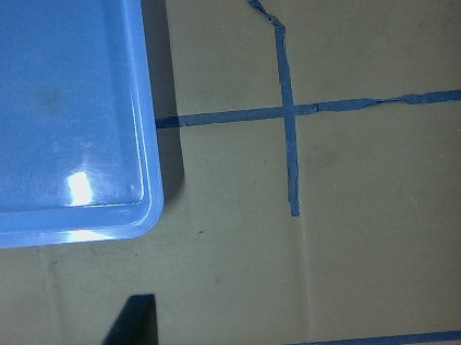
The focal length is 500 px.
To be in line with the blue tray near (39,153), the fingertips should slide 230 mm left.
The fingertips would draw level with the blue tray after a forward move of 314 mm.
